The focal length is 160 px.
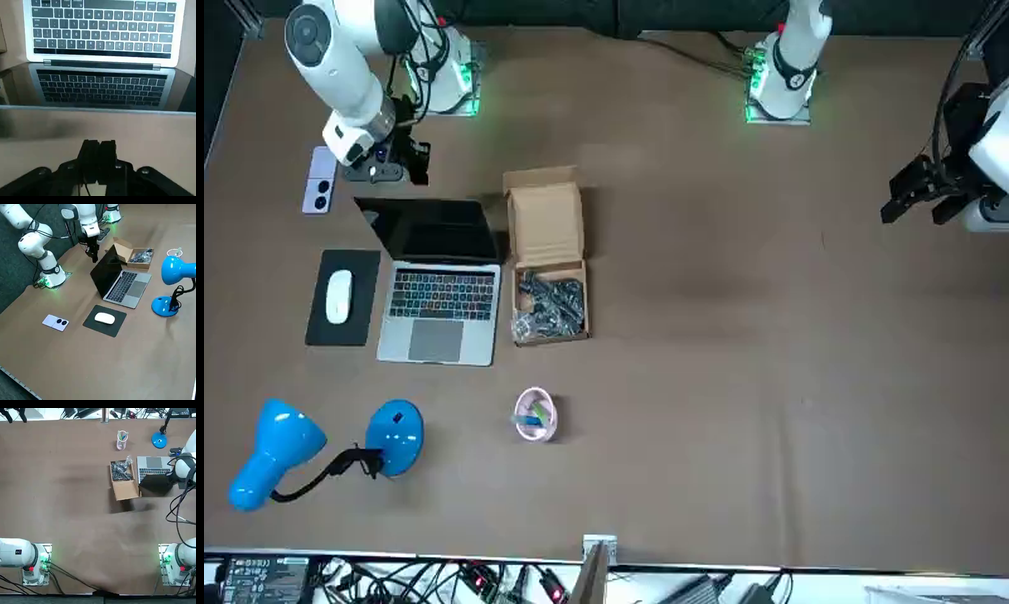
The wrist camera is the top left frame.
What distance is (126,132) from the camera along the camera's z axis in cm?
35.3

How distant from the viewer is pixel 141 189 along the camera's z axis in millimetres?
90

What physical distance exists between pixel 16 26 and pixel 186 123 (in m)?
0.412

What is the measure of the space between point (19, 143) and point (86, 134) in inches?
6.28

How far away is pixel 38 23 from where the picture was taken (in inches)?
12.40

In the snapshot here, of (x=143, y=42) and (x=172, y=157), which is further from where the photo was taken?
(x=172, y=157)

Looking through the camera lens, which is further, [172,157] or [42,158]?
[42,158]

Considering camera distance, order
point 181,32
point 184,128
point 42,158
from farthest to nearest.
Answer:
point 42,158
point 184,128
point 181,32

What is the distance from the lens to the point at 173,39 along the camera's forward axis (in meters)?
0.300

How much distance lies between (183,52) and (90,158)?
29.7 centimetres

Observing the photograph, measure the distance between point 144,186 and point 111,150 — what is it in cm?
4.0

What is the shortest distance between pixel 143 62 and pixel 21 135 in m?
0.317

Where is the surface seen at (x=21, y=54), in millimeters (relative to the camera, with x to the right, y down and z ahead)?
(-156, -88, 335)

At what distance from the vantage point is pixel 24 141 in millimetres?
378

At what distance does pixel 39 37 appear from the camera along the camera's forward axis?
0.320 meters

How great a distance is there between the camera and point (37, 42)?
1.060 ft

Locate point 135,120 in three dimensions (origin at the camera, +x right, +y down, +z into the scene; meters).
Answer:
(0.083, 0.051, 0.346)

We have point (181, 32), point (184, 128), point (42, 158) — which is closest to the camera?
point (181, 32)

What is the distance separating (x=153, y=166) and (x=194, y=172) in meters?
0.104

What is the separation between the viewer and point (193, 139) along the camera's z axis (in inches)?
13.59

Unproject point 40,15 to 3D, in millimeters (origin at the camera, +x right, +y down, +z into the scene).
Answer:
(-110, -158, 311)

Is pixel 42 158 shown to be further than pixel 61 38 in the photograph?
Yes

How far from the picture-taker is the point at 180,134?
0.345 metres
